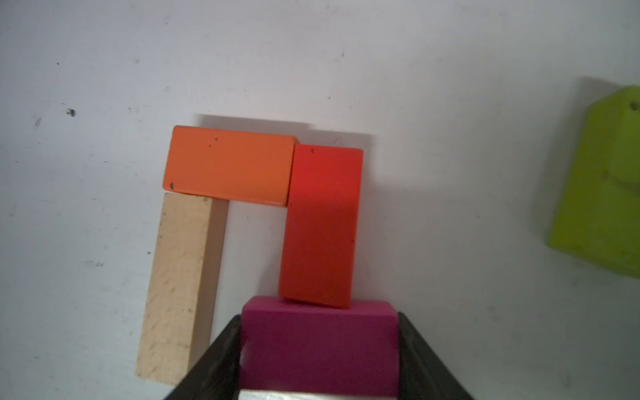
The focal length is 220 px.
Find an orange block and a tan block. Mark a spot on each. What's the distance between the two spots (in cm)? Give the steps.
Orange block: pixel (229, 165), depth: about 10.0 cm
Tan block: pixel (180, 284), depth: about 9.9 cm
Gap across the image: about 5.3 cm
Depth gap = 10.0 - 9.9 = 0.1 cm
Straight-line distance = sqrt(gap across the image^2 + depth gap^2) = sqrt(5.3^2 + 0.1^2) = 5.3 cm
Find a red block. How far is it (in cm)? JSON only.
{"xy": [320, 225], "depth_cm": 9.2}
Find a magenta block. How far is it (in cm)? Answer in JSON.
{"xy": [319, 345], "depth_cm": 8.1}
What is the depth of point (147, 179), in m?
0.121
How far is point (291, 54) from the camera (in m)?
0.118
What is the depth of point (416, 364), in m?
0.071
